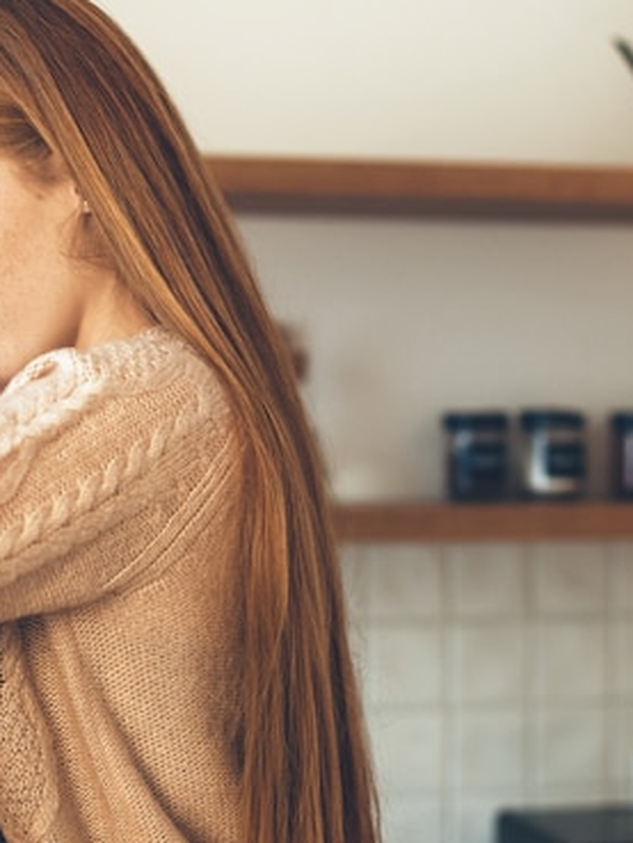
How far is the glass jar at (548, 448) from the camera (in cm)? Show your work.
Edges: (552, 408), (552, 498)
Real size ≈ 12.6 cm
Size in pixels = 498 - 408 = 90 px
Focal length ≈ 1580 px
Distance from the camera = focal length × real size / size in pixels = 1580 × 12.6 / 90 = 221.2 cm
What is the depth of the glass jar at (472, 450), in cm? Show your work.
Edges: (476, 411), (476, 501)
Real size ≈ 12.7 cm
Size in pixels = 501 - 411 = 90 px
Distance from the camera = focal length × real size / size in pixels = 1580 × 12.7 / 90 = 223.0 cm
